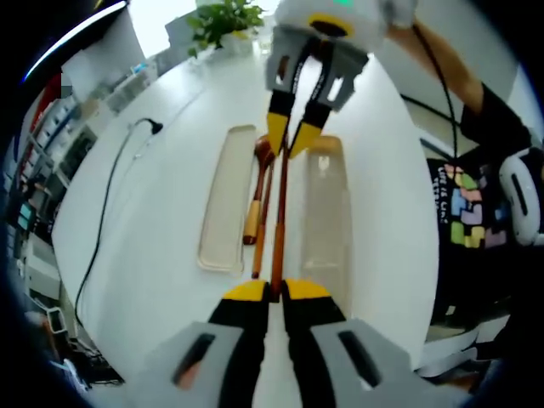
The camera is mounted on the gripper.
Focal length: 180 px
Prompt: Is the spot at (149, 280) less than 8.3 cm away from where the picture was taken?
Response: No.

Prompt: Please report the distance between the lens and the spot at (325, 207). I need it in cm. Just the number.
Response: 21.2

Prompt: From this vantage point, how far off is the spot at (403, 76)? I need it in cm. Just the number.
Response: 134.1

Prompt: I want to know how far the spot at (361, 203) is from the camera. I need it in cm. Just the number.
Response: 20.9

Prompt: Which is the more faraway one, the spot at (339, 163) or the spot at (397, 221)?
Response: spot at (339, 163)

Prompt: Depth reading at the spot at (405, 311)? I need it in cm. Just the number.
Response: 13.6

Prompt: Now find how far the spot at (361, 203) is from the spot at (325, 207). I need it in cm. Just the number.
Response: 4.9

